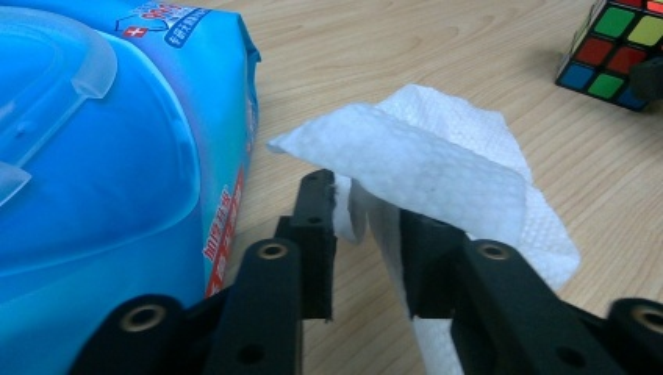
- depth difference (point (302, 67) farther than point (308, 274)) (m): 0.156
